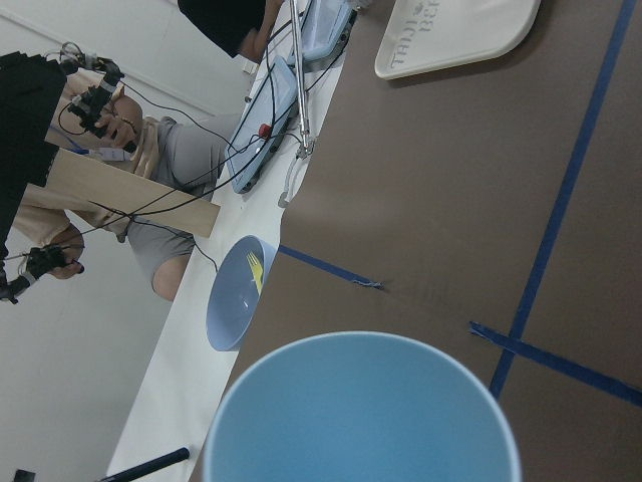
1. If I'm looking through this camera, how far away is the spot at pixel x=216, y=23?
a) 32.4 inches b) 56.2 inches c) 97.5 inches
b) 56.2 inches
2. Report the depth value at the spot at pixel x=170, y=444.
a) 39.8 inches b) 9.9 inches c) 15.8 inches d) 25.0 inches
a) 39.8 inches
3. Determine whether the spot at pixel x=416, y=16 is positioned at a distance of less than 10 inches from the camera.
a) No b) Yes
a) No
